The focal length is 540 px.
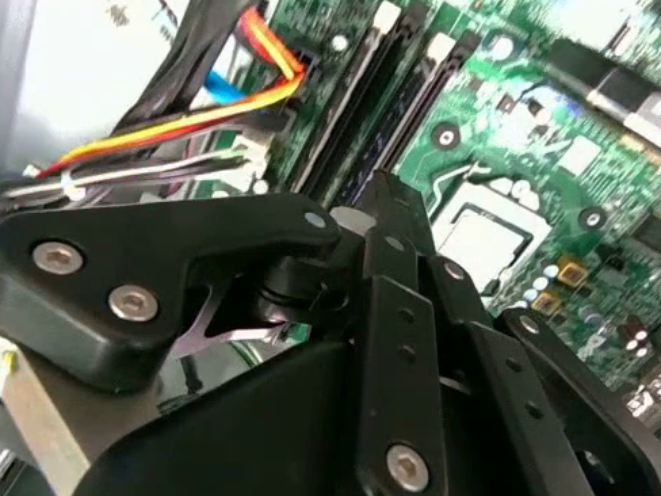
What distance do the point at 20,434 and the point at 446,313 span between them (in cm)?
7.9

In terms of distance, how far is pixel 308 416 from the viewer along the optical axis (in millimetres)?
74

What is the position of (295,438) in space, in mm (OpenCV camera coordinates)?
(-4, 25, 70)

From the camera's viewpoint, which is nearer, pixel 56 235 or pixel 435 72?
pixel 56 235

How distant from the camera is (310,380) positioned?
0.081m

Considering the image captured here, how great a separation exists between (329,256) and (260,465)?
0.059 m

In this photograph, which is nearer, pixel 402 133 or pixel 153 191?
pixel 402 133

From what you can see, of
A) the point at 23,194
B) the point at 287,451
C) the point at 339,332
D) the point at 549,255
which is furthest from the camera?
the point at 549,255

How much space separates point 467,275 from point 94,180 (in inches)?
4.64

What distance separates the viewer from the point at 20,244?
0.075m

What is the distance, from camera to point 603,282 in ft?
0.798

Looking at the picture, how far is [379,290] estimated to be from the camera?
9.7cm

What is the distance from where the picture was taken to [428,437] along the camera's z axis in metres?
0.070

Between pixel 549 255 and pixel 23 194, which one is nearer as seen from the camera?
pixel 23 194

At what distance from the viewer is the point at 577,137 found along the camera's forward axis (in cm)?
20.9

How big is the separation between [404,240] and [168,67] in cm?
8.2

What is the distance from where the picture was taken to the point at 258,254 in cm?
10.4

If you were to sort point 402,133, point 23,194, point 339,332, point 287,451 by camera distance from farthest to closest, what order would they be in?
point 402,133 > point 23,194 > point 339,332 > point 287,451

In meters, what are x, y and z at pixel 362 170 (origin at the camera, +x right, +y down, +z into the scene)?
(0.013, -0.031, 0.215)

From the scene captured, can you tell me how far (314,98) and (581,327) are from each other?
6.61 inches

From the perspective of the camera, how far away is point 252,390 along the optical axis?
0.074 m

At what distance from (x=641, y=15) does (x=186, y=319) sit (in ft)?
0.617

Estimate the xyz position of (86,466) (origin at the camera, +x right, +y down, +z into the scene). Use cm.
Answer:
(-2.9, 2.6, 6.6)
